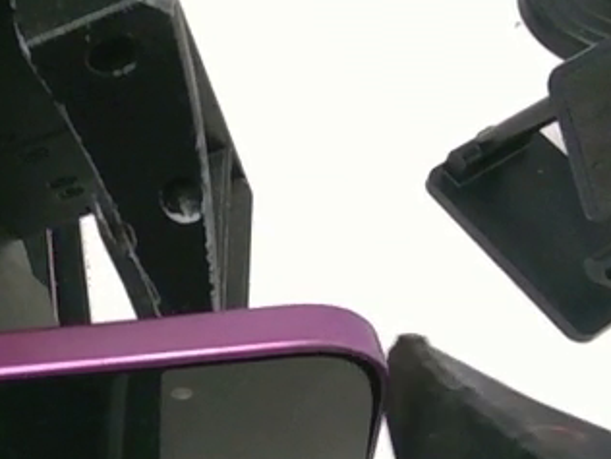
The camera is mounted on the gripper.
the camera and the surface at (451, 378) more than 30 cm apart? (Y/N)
N.

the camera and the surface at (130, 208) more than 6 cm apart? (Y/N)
Y.

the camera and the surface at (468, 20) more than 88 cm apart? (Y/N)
N.

